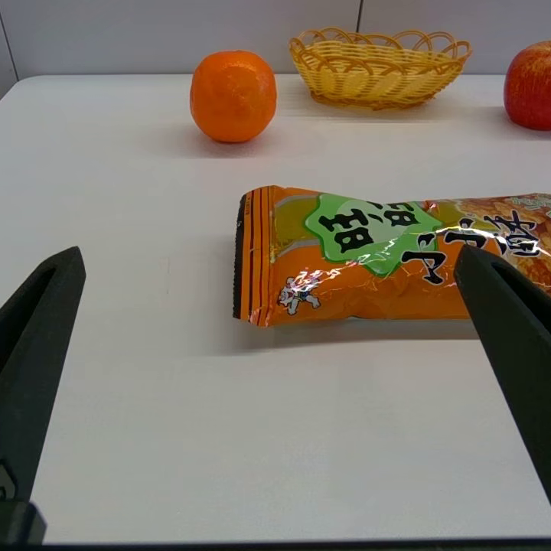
Query: To grasp the orange, what opening width is needed?
(1) 13.7 cm
(2) 46.7 cm
(3) 7.4 cm
(4) 25.3 cm
Result: (3)
Query: please estimate depth for the orange
(1) 73.7 cm
(2) 22.1 cm
(3) 134.5 cm
(4) 40.4 cm
Result: (4)
